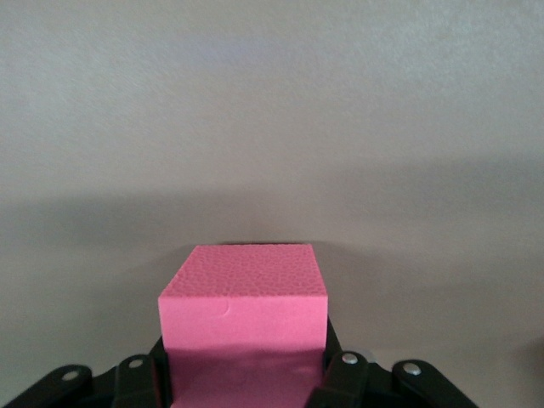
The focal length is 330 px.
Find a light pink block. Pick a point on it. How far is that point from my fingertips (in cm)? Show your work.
Where the fingertips would meet: at (252, 325), depth ~ 16.4 cm
Light pink block: at (242, 308), depth ~ 11.8 cm
Forward = object depth - fingertip depth = 11.8 - 16.4 = -4.6 cm
Right of the fingertips ~ 0.0 cm
Down from the fingertips ~ -2.3 cm
Straight-line distance = sqrt(forward**2 + right**2 + down**2) = sqrt((-4.6)**2 + 0.0**2 + (-2.3)**2) = 5.1 cm
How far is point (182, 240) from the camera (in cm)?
18.5
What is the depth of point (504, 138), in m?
0.17
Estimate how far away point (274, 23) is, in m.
0.16
